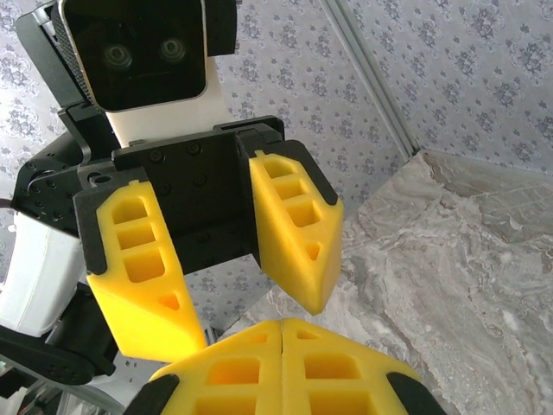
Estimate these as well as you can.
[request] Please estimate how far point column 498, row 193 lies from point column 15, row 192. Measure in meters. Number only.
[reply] 0.731
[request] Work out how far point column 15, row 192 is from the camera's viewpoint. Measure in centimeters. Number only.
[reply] 23.2
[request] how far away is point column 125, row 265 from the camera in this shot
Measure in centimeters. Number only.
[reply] 10.2
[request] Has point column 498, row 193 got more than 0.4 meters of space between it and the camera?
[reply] yes
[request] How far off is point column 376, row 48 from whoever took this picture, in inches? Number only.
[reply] 30.0
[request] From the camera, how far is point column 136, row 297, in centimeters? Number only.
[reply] 9.4
